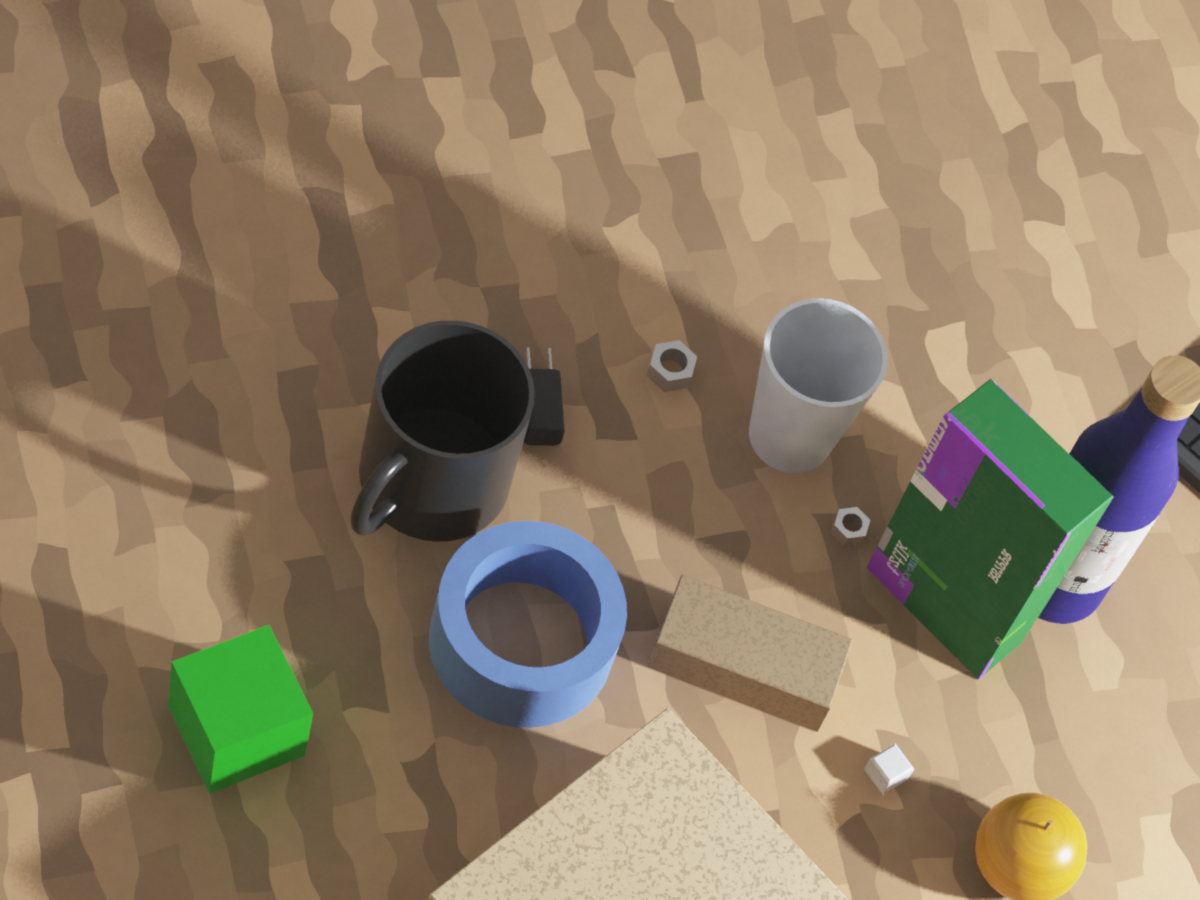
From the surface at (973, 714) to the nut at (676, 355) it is 0.28 m.
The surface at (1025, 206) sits 1.99 m from the camera.
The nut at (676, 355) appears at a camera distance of 1.89 m.
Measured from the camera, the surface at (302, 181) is 1.91 m away.
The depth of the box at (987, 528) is 1.72 m.
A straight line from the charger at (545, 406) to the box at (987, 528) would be 0.28 m long.
